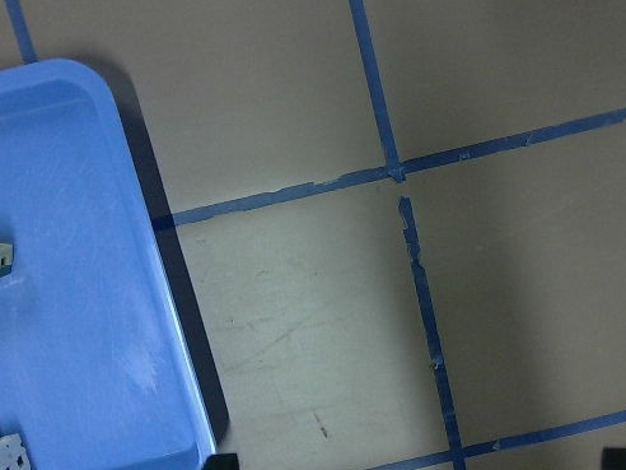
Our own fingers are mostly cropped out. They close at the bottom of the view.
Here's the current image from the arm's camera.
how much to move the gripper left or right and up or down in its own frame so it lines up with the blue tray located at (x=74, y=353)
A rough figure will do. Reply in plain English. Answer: Move 24 centimeters to the left and 5 centimeters down.
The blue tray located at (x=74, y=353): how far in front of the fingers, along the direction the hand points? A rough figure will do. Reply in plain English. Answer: 30 centimeters along the approach axis.
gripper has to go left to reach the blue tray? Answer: Yes.
